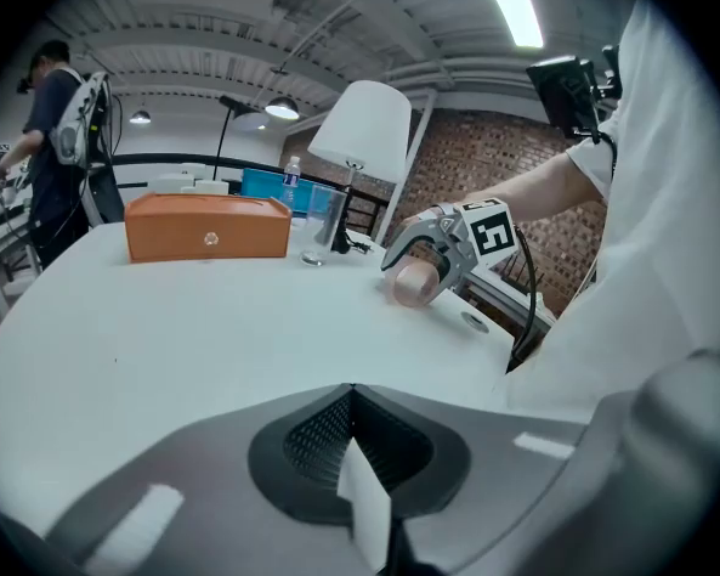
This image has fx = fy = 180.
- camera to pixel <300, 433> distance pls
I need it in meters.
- Maybe 0.058 meters.
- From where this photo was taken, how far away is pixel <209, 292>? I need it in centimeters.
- Estimated at 16.9 centimeters.
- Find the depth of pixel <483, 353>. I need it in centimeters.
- Around 25.0 centimeters.
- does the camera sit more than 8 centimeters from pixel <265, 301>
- yes
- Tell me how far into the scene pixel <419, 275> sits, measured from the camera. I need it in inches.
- About 11.8 inches.
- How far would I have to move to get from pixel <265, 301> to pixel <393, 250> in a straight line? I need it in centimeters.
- I'd say 20.1 centimeters.
